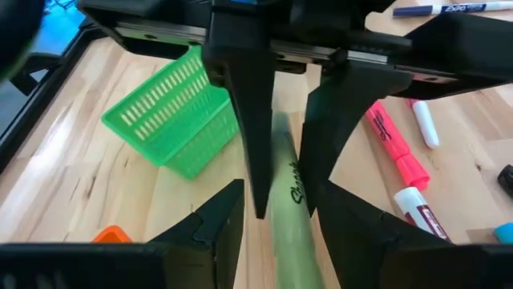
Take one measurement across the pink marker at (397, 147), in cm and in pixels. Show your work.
True size ≈ 1.7 cm
Edges: (388, 153), (405, 142)
Size in the image = √((405 − 388)² + (153 − 142)²) = 20 px
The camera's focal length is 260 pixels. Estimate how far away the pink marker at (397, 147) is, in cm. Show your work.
Distance = focal length × true size ÷ size in the image = 260 × 1.7 ÷ 20 = 22.1 cm
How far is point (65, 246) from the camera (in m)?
0.04
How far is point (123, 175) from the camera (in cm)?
28.8
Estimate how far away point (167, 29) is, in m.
0.11
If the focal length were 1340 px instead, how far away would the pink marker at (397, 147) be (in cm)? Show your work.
Distance = focal length × true size ÷ size in the image = 1340 × 1.7 ÷ 20 = 113.9 cm
